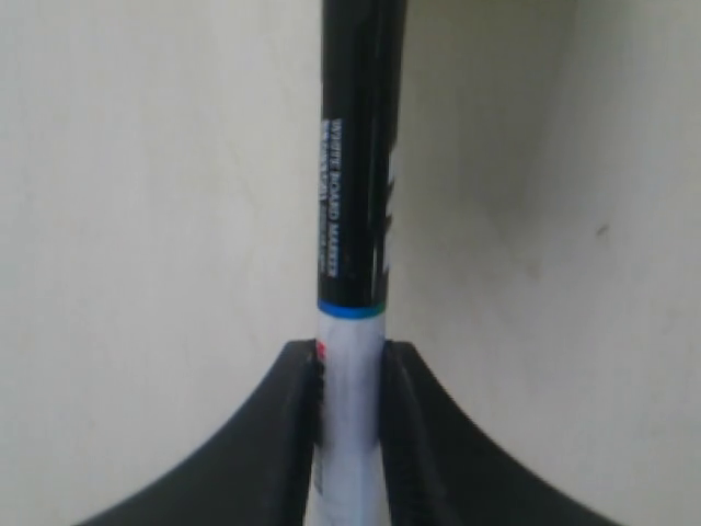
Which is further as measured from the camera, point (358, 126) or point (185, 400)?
point (185, 400)

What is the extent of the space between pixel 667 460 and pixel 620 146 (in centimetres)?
8.5

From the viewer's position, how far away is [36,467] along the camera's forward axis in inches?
7.14

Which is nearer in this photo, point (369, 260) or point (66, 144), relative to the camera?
point (369, 260)

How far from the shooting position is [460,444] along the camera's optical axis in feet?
0.253

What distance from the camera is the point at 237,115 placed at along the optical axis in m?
0.145

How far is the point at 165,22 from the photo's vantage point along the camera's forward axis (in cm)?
14.3

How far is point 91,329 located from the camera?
0.544 feet

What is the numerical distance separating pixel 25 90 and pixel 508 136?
5.27 inches

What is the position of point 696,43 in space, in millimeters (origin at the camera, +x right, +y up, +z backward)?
(79, 44, -124)

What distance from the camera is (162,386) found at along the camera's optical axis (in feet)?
0.543

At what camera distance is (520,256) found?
0.459ft

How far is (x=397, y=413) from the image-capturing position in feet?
0.300

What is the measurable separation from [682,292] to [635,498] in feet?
0.195

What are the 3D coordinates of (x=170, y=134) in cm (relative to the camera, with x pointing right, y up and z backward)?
(-4.9, 2.9, -14.9)

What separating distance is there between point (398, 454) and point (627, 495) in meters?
0.096

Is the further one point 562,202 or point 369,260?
point 562,202

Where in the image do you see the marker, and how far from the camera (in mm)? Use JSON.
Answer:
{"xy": [357, 198], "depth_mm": 92}
